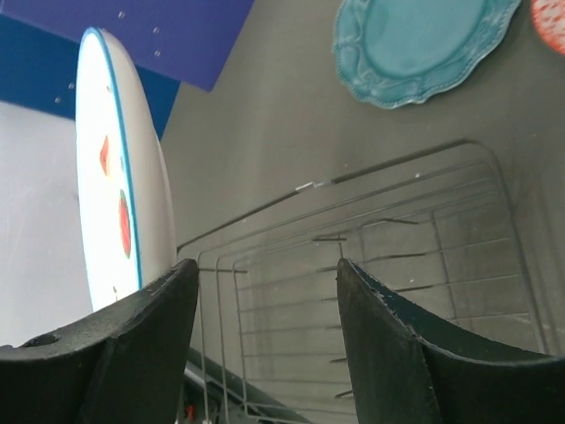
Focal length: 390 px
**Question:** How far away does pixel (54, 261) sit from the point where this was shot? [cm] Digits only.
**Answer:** 77.6

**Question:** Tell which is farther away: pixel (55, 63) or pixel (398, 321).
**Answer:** pixel (55, 63)

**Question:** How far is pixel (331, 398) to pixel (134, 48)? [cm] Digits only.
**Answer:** 55.6

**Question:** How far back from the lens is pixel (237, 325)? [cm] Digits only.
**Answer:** 57.4

